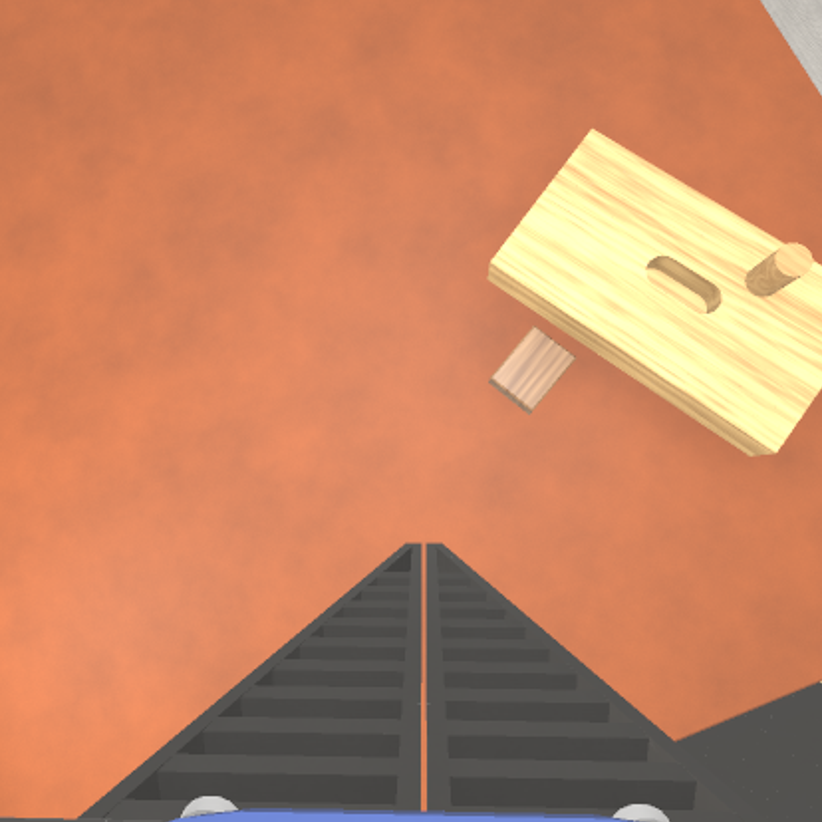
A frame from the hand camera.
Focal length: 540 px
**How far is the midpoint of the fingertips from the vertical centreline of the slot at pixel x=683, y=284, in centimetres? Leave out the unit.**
21.0

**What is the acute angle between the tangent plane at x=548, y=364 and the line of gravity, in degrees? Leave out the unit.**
90

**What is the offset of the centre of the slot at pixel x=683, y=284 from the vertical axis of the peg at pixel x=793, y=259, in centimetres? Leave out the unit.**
4.8

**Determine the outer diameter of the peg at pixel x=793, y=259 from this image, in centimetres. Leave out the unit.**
2.0

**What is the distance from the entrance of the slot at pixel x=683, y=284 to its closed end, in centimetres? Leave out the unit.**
2.1

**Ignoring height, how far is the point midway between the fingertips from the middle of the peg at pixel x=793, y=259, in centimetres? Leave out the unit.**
24.7

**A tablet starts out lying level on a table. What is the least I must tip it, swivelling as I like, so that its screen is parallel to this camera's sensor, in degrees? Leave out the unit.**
10

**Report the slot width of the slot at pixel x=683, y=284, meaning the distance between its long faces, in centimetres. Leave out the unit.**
2.2

